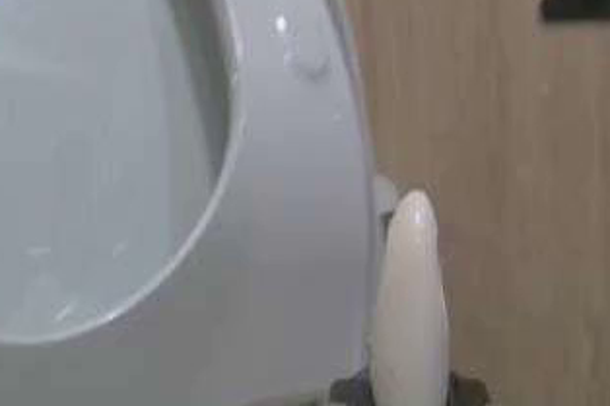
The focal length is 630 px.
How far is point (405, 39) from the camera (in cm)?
79.0
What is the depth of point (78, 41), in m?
0.36
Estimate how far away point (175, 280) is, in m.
0.30
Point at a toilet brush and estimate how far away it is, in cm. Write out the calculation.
Pixel: (408, 331)
Endpoints: (373, 330), (449, 330)
Size in pixels = 449 - 373 = 76 px
Actual size ≈ 2.2 cm
Depth = focal length × actual size / size in pixels = 630 × 2.2 / 76 = 18.2 cm
